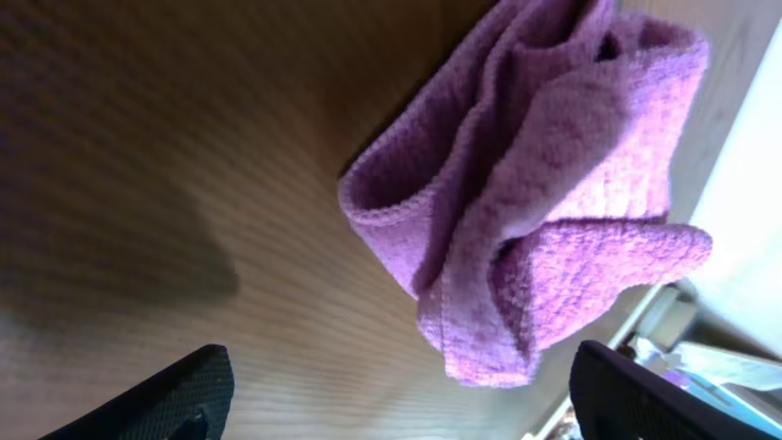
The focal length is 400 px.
- Approach-axis distance from fingertips to the fabric located at (x=504, y=193), please. I need it in millimeters.
- 12 millimeters
- For the gripper to line up with the fabric located at (x=504, y=193), what vertical move in the gripper's own frame is needed?
(1) down by 38 millimeters
(2) up by 38 millimeters
- 2
- Find the left/right offset of the fabric located at (x=504, y=193) relative to the tips of the gripper.
(1) right by 26 millimeters
(2) left by 26 millimeters
- 1
